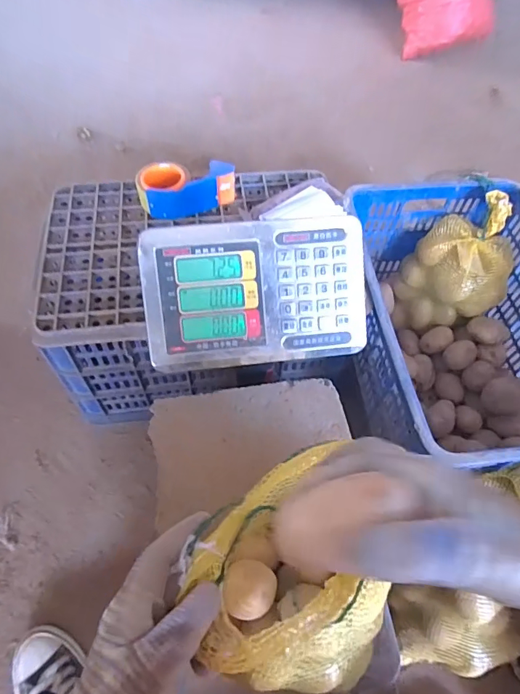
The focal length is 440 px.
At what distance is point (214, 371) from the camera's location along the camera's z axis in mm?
789

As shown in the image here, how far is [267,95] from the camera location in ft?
4.963

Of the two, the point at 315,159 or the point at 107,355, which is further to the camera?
the point at 315,159

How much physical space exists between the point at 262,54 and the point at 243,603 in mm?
1910

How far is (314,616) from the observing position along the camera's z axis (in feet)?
0.900

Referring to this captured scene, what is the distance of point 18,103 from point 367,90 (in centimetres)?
116.8

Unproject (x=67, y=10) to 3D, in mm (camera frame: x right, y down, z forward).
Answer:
(-773, -1351, 1768)

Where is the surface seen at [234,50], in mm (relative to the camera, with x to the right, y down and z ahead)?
(-100, -1156, 1717)

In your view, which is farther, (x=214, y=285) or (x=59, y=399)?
(x=59, y=399)

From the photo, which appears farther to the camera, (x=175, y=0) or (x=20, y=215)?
(x=175, y=0)

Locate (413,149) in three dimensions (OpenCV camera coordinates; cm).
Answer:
(48.0, -61.6, 137.5)

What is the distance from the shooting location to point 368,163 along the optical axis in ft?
4.345

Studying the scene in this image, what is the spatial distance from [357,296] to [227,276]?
15.4 centimetres

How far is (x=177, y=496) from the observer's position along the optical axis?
536 millimetres

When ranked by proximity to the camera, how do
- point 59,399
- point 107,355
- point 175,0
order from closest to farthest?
point 107,355 → point 59,399 → point 175,0

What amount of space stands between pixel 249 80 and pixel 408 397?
1.434m

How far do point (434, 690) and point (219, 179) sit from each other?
0.847 meters

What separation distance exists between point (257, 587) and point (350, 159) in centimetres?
125.1

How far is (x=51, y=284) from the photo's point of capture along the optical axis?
0.673 metres

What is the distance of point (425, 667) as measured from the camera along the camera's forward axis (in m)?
0.664

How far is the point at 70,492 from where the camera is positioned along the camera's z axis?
782 millimetres

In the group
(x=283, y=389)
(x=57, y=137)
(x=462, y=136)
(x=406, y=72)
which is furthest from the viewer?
(x=406, y=72)

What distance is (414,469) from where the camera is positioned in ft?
0.811
